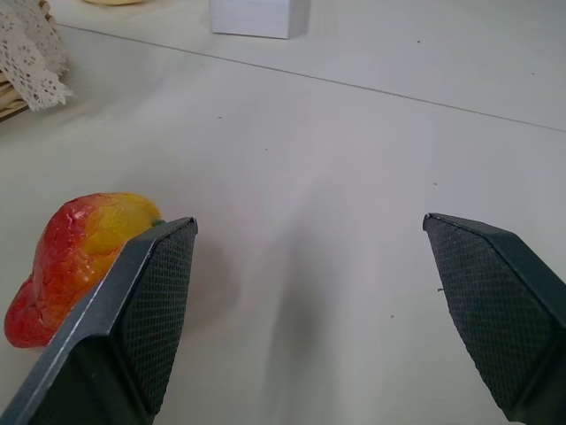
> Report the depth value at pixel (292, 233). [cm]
17.8
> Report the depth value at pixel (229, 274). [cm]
16.0
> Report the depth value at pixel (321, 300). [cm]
15.3
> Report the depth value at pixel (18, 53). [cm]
21.4
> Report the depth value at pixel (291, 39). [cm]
33.1
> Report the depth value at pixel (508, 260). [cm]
6.7
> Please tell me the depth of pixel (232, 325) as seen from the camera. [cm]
14.4
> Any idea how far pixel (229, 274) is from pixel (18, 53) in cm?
19.6
